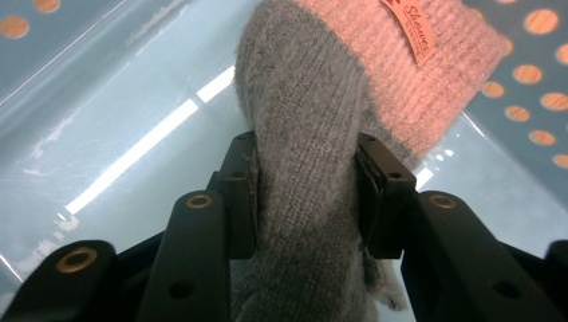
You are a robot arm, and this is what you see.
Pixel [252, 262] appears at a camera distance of 8.5 centimetres.
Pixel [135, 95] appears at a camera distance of 13.7 centimetres.
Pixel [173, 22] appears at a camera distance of 14.2 centimetres.
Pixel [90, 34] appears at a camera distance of 13.4 centimetres.
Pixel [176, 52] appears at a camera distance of 14.1 centimetres.
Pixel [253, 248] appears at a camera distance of 8.4 centimetres.
